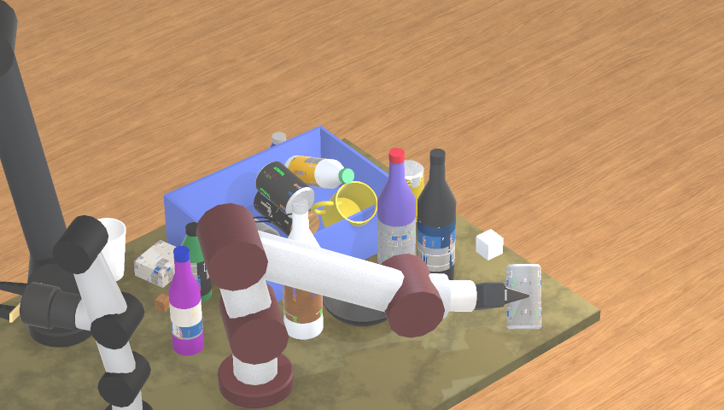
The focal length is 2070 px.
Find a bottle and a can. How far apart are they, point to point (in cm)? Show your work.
Bottle: pixel (185, 306), depth ≈ 390.5 cm
Can: pixel (283, 186), depth ≈ 417.6 cm
Difference across the image ≈ 28.6 cm
Depth difference = 417.6 - 390.5 = 27.1 cm
Total distance = sqrt(difference across the image^2 + depth difference^2) = sqrt(28.6^2 + 27.1^2) = 39.4 cm
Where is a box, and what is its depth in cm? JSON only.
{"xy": [156, 264], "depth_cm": 414.4}
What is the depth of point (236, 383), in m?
3.86
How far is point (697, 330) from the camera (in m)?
5.19
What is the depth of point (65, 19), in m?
6.42
